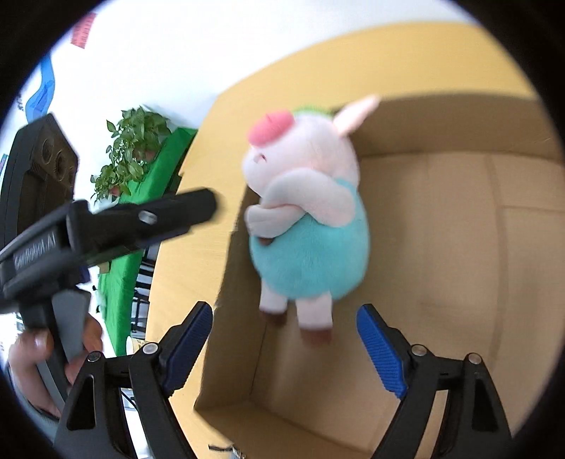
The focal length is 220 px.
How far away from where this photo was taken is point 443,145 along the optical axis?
0.187 metres

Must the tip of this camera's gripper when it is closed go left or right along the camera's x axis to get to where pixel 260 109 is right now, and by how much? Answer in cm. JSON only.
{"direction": "left", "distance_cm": 5.5}

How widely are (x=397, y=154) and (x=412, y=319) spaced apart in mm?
193

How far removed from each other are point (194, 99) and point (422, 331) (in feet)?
3.573

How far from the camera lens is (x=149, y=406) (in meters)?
0.043

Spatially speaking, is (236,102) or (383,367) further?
(236,102)

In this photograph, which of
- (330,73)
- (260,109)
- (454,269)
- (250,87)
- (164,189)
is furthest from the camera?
(164,189)

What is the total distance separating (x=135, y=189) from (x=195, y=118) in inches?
21.40

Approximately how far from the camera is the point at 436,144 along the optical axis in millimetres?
192

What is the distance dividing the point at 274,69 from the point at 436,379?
77.3 centimetres

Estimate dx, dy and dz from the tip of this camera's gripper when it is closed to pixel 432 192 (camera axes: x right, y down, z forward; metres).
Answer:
(0.163, -0.091, 0.064)

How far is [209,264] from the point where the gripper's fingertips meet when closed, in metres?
0.299

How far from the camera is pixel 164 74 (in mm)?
605

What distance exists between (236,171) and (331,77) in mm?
297

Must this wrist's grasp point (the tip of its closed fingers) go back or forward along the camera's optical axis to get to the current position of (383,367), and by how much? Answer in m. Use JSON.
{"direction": "back", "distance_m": 0.051}

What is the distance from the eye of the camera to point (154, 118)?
0.786 m

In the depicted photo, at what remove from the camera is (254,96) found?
522mm

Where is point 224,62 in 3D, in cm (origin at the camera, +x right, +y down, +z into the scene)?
(-20.8, -65.1, 56.7)

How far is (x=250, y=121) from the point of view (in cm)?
47.7

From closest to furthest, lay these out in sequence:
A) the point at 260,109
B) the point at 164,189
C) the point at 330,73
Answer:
1. the point at 330,73
2. the point at 260,109
3. the point at 164,189

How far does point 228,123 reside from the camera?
556 millimetres

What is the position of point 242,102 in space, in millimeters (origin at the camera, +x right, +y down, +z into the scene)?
(-120, -423, 552)

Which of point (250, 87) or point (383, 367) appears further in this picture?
point (250, 87)

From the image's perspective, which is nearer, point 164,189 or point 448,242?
point 448,242

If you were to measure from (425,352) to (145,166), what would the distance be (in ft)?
3.885

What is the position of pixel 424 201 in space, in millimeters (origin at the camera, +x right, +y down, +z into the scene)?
(154, -45, 198)

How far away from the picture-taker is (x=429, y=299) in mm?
169
